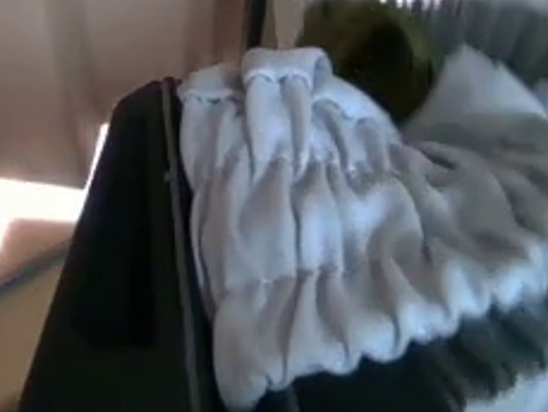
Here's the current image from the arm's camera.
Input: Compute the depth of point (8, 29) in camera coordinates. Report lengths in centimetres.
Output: About 81.7 cm
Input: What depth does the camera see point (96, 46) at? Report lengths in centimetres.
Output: About 95.6 cm
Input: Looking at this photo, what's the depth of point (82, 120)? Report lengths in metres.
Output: About 1.018 m
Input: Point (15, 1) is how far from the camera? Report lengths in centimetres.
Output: About 78.6 cm
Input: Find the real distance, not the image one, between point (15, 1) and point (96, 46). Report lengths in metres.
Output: About 0.178 m
